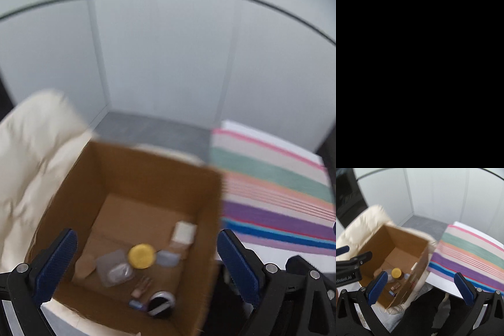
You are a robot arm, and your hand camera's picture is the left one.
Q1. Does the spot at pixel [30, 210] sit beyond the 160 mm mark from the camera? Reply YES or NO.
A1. YES.

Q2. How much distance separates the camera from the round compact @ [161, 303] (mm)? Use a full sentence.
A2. The camera sees the round compact @ [161, 303] at a depth of 322 mm.

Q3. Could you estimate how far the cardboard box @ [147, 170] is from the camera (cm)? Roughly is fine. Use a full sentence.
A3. Looking through the camera, the cardboard box @ [147, 170] is about 38 cm away.

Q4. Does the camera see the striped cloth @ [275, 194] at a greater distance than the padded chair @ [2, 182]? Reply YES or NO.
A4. YES.

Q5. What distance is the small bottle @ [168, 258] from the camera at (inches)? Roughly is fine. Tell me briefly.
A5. The small bottle @ [168, 258] sits 16 in from the camera.

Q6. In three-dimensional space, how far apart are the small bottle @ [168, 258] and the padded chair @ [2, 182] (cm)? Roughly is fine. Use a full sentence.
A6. The vector from the small bottle @ [168, 258] to the padded chair @ [2, 182] has a length of 45 cm.

